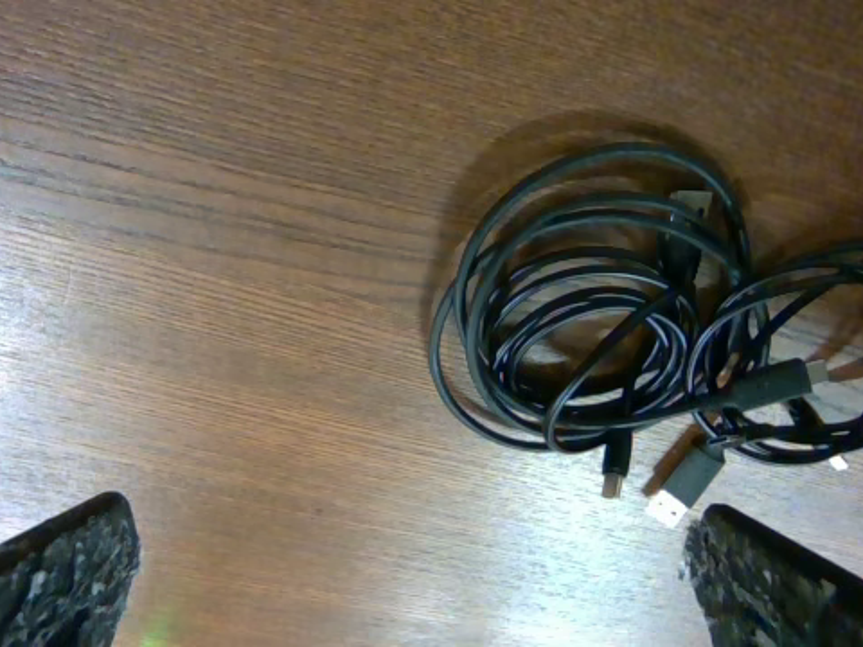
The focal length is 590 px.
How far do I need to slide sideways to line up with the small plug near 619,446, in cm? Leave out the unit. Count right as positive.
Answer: 6.9
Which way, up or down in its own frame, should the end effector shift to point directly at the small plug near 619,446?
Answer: down
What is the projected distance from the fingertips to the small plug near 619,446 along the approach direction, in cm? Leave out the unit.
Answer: 9.7
